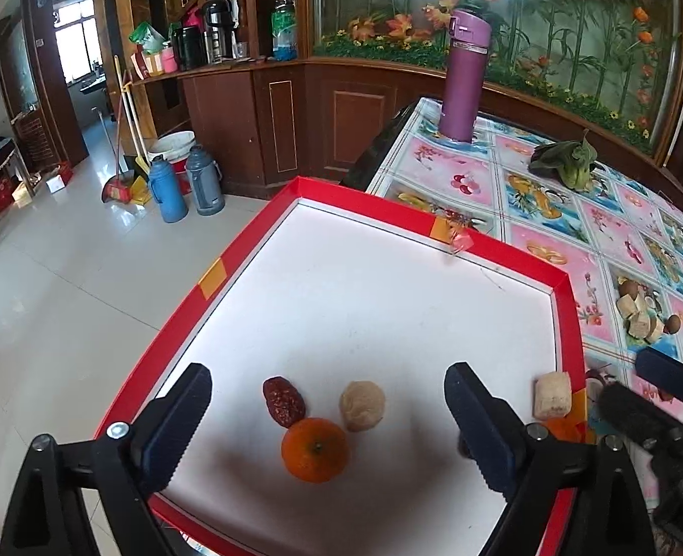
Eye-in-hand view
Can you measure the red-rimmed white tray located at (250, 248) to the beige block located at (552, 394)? Around 236 millimeters.
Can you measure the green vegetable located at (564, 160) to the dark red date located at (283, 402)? Around 495 millimeters.
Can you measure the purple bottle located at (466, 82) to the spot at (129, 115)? Around 1850 millimeters.
